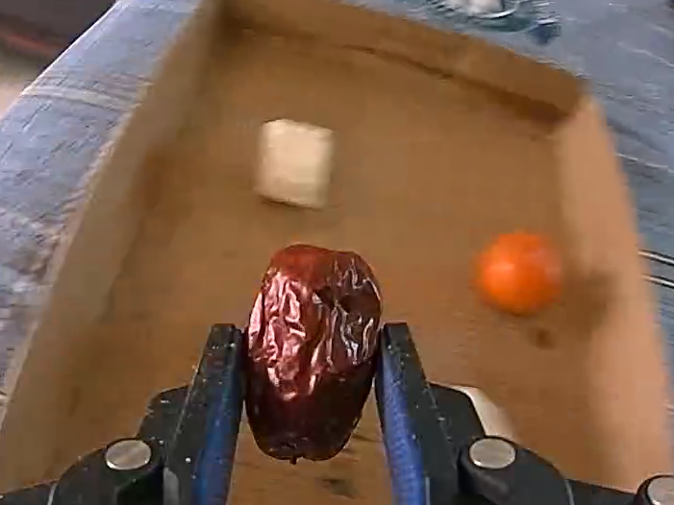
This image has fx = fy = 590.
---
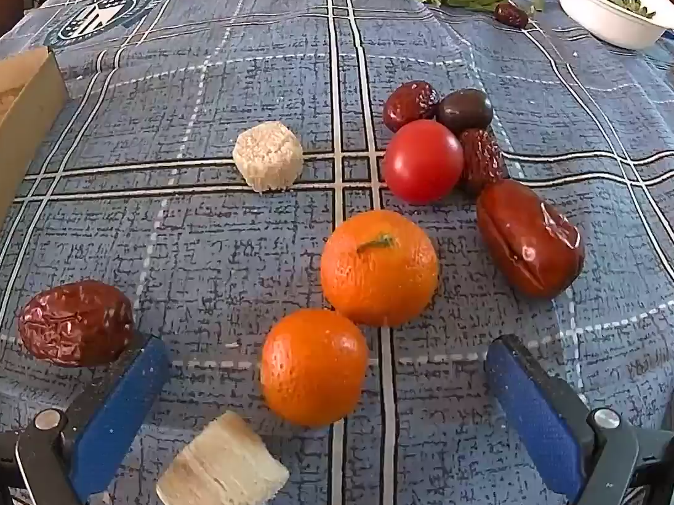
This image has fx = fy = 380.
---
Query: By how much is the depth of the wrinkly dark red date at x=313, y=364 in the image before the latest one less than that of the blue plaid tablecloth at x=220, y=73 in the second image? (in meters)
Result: 0.09 meters
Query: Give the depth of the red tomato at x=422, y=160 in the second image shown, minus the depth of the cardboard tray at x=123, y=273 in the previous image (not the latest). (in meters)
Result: -0.07 meters
